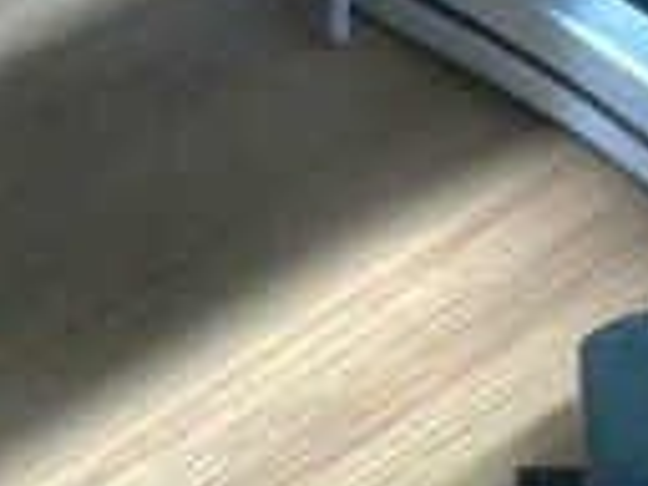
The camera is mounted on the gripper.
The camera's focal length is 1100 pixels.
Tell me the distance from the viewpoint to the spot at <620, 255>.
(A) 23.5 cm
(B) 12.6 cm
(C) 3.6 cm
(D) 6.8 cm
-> B
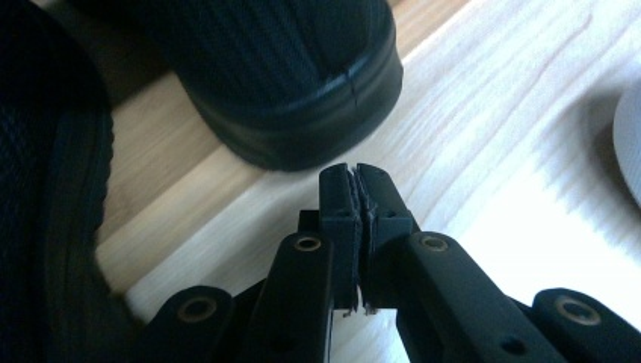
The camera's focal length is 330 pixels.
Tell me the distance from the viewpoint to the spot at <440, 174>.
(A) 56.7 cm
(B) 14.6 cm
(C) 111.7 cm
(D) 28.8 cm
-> B
